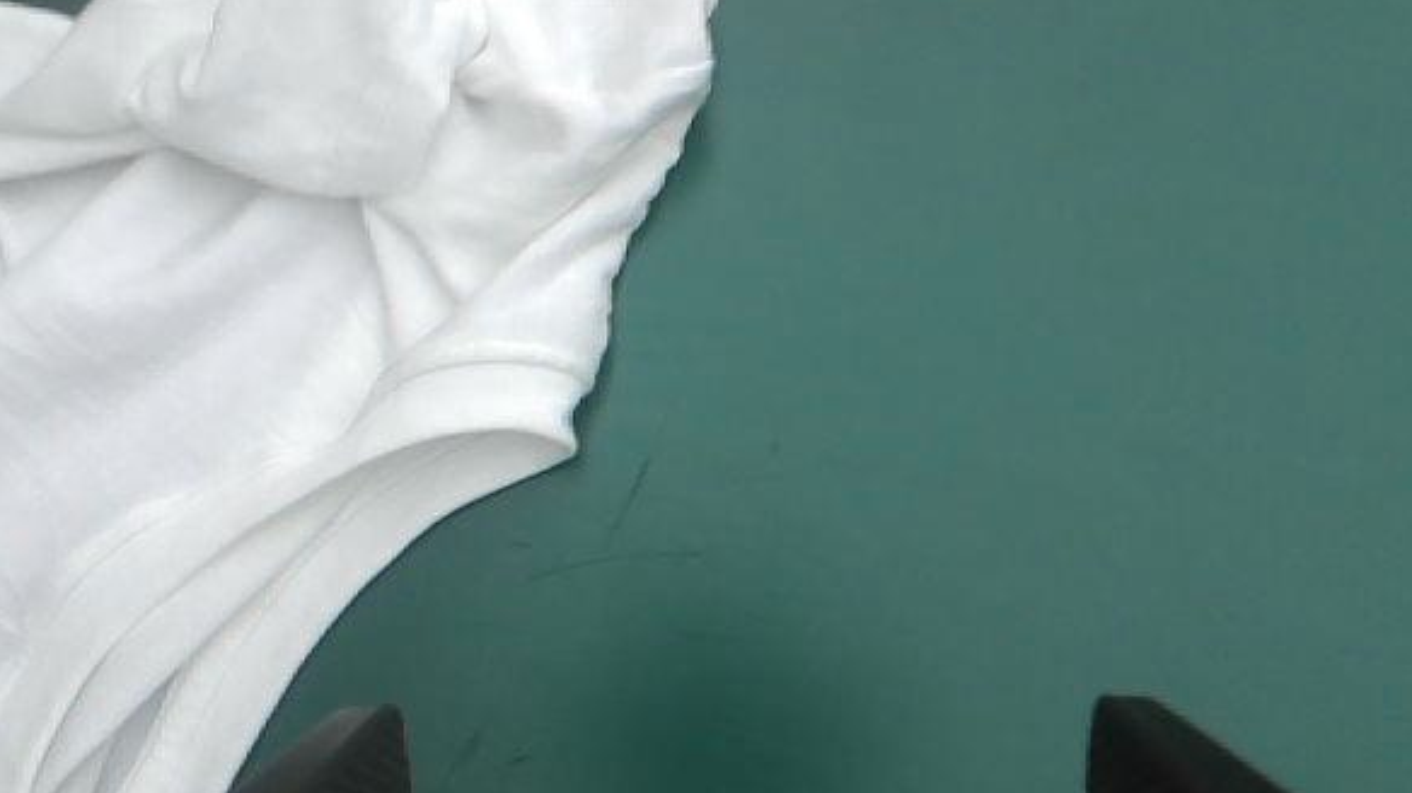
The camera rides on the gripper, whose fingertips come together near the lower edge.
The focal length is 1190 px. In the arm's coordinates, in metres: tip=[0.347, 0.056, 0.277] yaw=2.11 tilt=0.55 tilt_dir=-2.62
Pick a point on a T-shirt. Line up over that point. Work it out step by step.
T-shirt: at (298, 213)
Going straight down, the gripper lands at: (714, 731)
Offset right in the image ≈ -0.116 m
Offset up in the image ≈ 0.137 m
Image right, in the arm's axes = (cos(yaw), sin(yaw)) = (cos(2.11), sin(2.11)) = (-0.513, 0.858)
Image up, in the arm's axes = (-sin(yaw), cos(yaw)) = (-0.858, -0.513)
Move = offset right * image right + offset up * image up = -0.116 * (-0.513, 0.858) + 0.137 * (-0.858, -0.513) = (-0.058, -0.170) m
Target = tip + move = (0.347, 0.056) + (-0.058, -0.170) = (0.289, -0.114) m
Distance to move = sqrt((-0.058)^2 + (-0.170)^2) = 0.180 m
Lined up before the move (within 0.02 m)? 0.180 >= 0.02, so no
